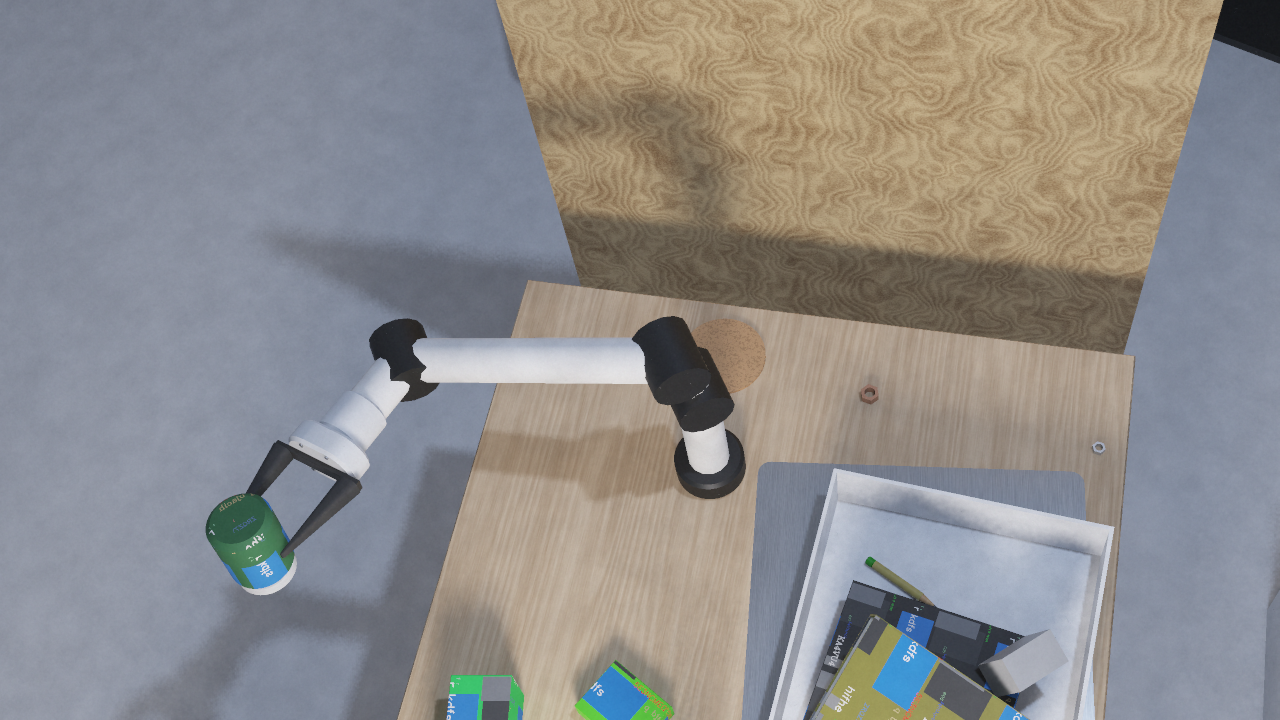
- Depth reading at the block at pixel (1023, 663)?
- about 1.56 m
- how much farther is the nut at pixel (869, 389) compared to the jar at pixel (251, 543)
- about 0.32 m
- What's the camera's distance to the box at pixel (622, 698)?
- about 1.68 m
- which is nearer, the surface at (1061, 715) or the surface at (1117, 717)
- the surface at (1061, 715)
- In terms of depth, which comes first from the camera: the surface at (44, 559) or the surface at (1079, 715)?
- the surface at (1079, 715)
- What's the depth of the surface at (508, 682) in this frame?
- about 1.66 m
